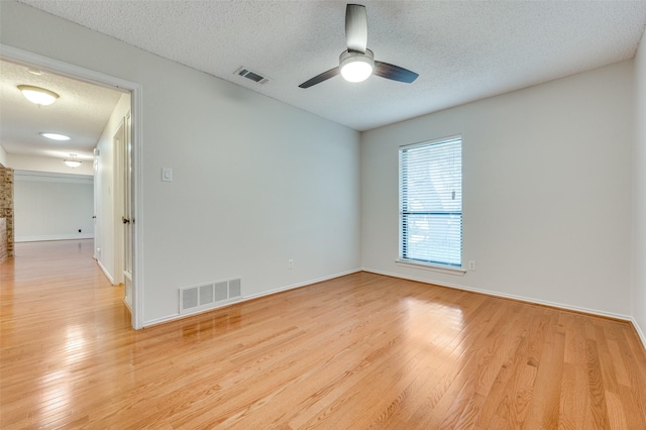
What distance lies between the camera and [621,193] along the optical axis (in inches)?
104

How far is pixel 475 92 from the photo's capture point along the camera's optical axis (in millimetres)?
3293

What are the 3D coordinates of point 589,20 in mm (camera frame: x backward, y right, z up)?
(-2068, 2075, 1510)

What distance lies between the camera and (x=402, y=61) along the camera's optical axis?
8.66 feet

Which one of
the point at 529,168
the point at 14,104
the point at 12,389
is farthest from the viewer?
the point at 14,104

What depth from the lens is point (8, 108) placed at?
3.88m

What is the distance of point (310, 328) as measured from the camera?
249cm

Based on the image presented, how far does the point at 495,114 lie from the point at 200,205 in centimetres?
375

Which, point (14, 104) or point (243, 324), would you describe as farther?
point (14, 104)

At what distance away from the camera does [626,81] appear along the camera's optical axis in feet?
8.57

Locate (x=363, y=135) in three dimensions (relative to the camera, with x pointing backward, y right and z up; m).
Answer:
(-4.91, 0.75, 1.46)

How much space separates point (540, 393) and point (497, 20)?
8.61ft

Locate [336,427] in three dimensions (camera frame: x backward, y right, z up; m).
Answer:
(-1.33, 0.07, -1.06)

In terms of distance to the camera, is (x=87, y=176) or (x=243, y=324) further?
(x=87, y=176)

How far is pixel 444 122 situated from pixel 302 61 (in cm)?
231

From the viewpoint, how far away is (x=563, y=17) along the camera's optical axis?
6.68 ft

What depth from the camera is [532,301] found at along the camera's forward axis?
3111mm

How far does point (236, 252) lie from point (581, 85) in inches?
166

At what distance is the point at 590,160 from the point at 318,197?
3202mm

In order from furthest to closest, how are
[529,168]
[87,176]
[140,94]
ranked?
[87,176] > [529,168] > [140,94]

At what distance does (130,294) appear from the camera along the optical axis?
2.69 metres

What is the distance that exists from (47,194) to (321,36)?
38.0 feet

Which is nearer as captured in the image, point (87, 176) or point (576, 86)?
point (576, 86)
